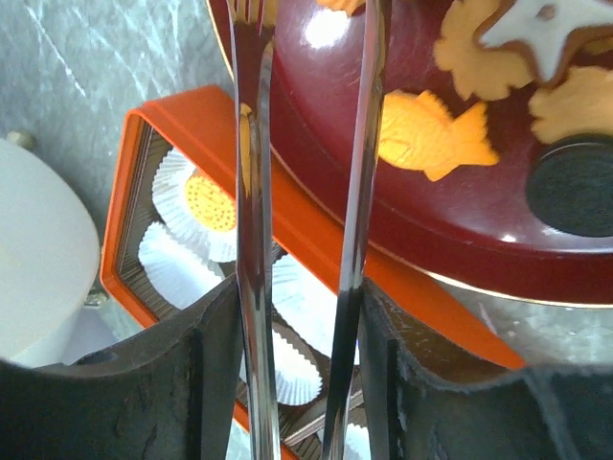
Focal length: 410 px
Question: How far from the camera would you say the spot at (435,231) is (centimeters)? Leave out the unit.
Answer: 22.4

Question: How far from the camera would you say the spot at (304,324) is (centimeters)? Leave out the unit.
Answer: 30.4

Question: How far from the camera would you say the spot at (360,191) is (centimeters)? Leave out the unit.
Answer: 12.7

